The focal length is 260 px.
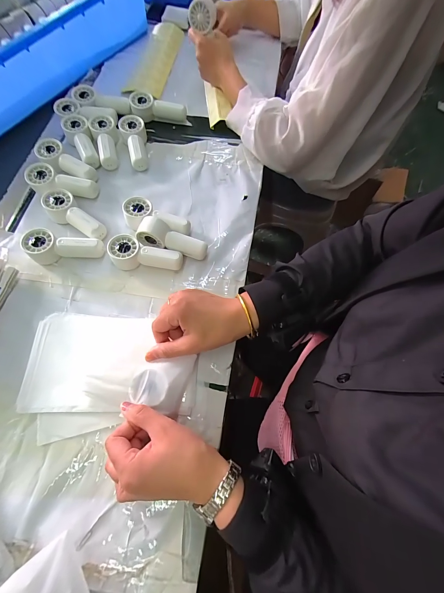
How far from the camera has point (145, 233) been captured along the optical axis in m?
0.395

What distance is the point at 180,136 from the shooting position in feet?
1.753

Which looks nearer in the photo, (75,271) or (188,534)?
(188,534)

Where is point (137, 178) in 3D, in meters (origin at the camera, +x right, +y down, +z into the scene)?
(-0.158, -0.220, 0.485)

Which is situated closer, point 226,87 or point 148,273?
point 148,273

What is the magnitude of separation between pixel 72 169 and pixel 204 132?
26.8cm

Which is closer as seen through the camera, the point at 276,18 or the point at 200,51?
the point at 200,51

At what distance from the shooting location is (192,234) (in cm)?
44.3

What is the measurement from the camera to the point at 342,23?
14.75 inches

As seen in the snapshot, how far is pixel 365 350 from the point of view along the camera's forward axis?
0.683 ft

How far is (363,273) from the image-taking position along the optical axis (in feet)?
1.073

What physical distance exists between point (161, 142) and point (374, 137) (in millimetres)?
443

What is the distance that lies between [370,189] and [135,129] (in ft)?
3.339

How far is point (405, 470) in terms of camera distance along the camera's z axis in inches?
5.99

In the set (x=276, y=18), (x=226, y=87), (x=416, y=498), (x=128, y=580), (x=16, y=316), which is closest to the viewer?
(x=416, y=498)

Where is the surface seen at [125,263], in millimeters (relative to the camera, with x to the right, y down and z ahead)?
(-152, -51, 411)

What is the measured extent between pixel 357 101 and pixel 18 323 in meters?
0.639

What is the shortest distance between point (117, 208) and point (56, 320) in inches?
8.42

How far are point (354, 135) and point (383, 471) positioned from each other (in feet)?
1.881

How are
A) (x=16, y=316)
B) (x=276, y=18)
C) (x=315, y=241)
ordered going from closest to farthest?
(x=16, y=316) → (x=276, y=18) → (x=315, y=241)

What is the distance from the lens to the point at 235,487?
0.824ft

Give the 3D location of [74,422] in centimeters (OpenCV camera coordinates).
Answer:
(-18.6, 15.9, 32.9)

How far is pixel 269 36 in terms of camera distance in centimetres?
68.6
